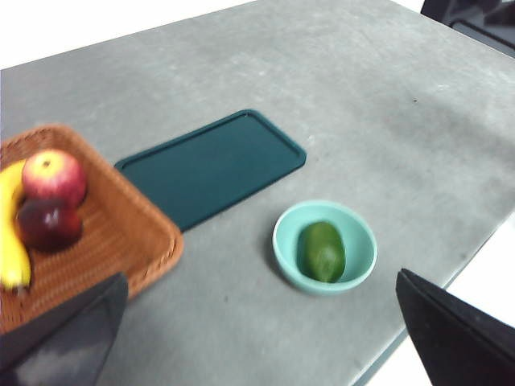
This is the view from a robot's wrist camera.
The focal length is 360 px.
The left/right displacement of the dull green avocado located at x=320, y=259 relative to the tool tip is 7 cm right.
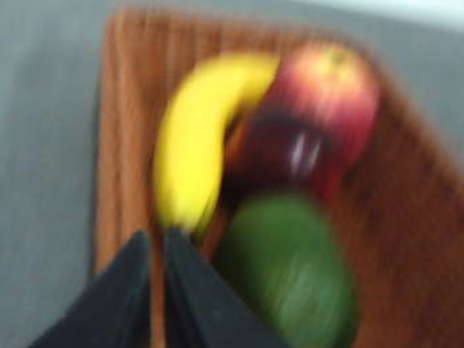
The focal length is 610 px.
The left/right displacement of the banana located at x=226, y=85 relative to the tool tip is 4 cm right.
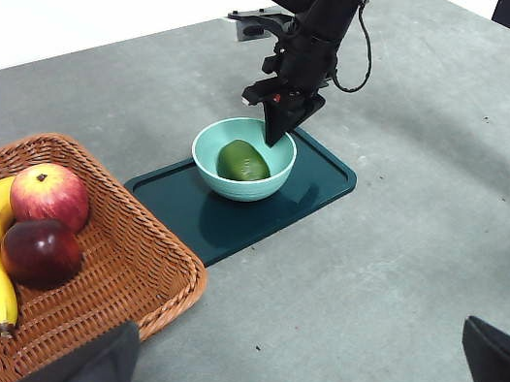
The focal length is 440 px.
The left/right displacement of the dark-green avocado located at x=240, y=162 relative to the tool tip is 8 cm left.
